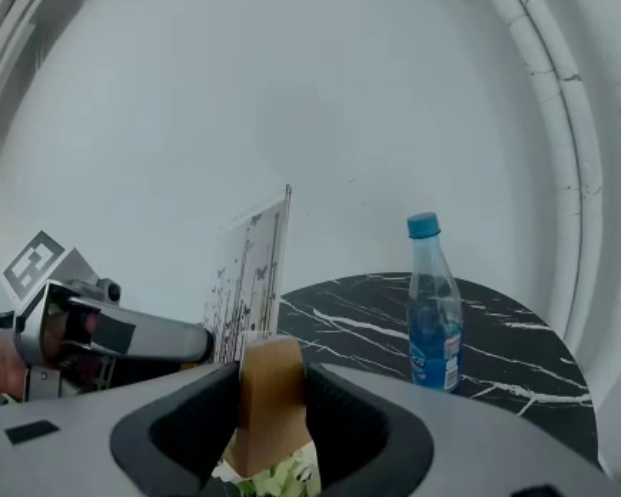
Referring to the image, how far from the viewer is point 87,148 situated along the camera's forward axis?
665mm

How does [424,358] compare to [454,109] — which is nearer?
[424,358]

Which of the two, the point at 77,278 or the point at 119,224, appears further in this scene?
the point at 119,224

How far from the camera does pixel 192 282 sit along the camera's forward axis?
2.526 ft

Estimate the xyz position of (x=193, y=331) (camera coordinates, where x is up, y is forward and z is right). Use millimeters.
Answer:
(-52, 116, -72)

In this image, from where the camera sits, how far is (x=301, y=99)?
0.59 meters

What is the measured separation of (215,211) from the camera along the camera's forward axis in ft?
2.27

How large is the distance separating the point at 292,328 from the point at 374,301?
20.9 cm

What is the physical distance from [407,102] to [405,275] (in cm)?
49.7

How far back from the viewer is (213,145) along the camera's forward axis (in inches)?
25.11

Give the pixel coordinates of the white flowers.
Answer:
(272, 489)

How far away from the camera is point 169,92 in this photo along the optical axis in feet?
1.94

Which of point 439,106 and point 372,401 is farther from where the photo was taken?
point 439,106

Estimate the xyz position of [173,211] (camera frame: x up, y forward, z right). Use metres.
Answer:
(0.147, 0.705, -0.505)

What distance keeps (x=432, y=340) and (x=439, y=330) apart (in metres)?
0.01

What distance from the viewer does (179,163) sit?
65.9 cm

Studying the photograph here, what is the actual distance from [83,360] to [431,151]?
0.80m

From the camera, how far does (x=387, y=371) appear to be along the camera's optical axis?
0.30 metres
